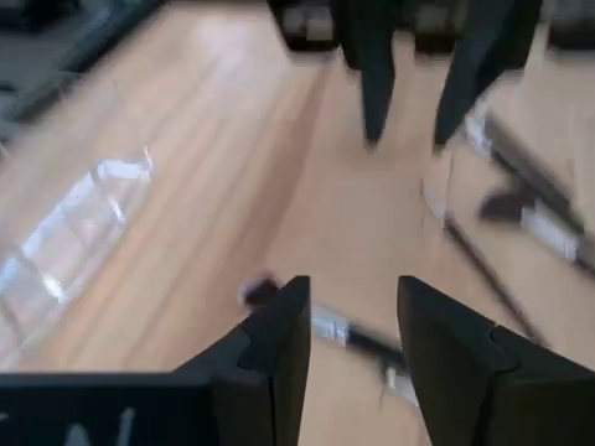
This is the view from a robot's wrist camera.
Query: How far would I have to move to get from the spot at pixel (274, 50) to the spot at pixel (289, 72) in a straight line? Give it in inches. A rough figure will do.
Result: 2in
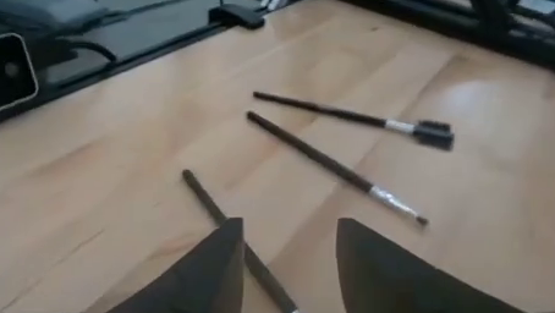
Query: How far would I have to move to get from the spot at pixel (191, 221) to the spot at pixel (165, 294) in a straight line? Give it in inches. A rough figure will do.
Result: 6in
